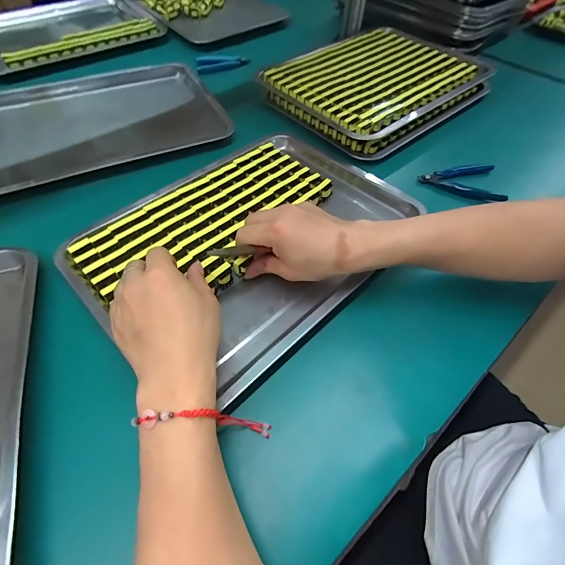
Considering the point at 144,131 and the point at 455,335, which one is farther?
the point at 144,131

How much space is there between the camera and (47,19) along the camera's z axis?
2.669 feet

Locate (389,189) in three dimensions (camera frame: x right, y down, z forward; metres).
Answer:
(0.150, -0.130, 0.466)

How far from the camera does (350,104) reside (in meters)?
0.543

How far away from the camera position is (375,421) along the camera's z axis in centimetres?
31.0

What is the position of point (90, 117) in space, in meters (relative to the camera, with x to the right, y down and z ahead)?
(-0.371, -0.319, 0.641)

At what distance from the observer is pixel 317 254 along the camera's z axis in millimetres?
323

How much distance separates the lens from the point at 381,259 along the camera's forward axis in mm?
324

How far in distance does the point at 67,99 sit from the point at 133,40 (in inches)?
9.78

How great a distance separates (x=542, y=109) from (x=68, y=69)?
0.962m

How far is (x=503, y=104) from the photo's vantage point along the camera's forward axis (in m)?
0.667

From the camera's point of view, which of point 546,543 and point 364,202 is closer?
point 546,543

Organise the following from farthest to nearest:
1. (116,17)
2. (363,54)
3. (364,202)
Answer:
(116,17)
(363,54)
(364,202)

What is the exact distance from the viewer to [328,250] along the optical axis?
32.3 cm

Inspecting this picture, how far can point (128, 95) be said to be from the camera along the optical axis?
0.644m

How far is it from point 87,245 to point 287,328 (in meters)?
0.255

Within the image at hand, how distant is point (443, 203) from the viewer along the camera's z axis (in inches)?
19.40

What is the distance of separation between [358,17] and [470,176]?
49.8 centimetres

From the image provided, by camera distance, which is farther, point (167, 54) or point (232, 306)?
point (167, 54)

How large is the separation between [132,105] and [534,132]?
31.91 inches

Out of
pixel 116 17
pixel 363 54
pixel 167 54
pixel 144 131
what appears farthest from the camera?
pixel 116 17

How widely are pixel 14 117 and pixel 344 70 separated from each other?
598 millimetres

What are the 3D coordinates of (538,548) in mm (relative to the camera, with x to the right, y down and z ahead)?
(225, 235, 293)
